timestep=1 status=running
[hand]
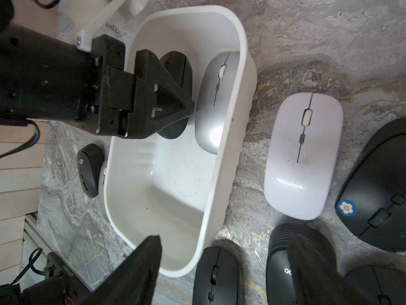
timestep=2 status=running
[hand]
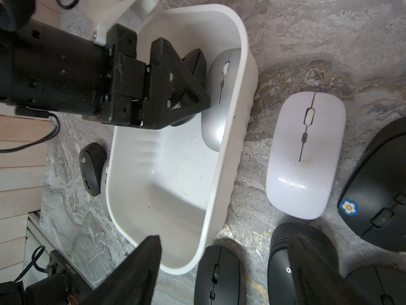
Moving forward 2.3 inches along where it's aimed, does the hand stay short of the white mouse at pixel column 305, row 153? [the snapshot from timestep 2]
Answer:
yes
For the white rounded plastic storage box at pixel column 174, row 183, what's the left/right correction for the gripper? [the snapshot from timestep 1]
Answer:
left by 3.0 inches
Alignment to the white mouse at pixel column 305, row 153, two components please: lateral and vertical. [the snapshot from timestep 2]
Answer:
right by 2.7 inches; up by 0.4 inches
